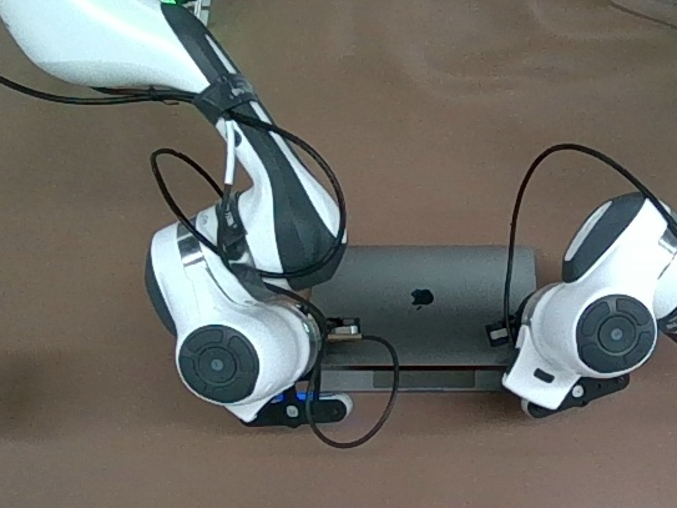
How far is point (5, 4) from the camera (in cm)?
62.7
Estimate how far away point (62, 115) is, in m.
1.230
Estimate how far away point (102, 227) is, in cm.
117.4
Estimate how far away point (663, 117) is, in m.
1.225
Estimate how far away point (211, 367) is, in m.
0.679
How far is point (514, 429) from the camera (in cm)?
107.3
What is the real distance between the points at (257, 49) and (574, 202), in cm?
55.1
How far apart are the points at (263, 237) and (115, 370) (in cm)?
52.4
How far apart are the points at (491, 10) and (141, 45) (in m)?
0.756
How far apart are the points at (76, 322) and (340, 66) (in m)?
0.546
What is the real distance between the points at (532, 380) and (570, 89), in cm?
60.5
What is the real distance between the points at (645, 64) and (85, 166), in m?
0.859
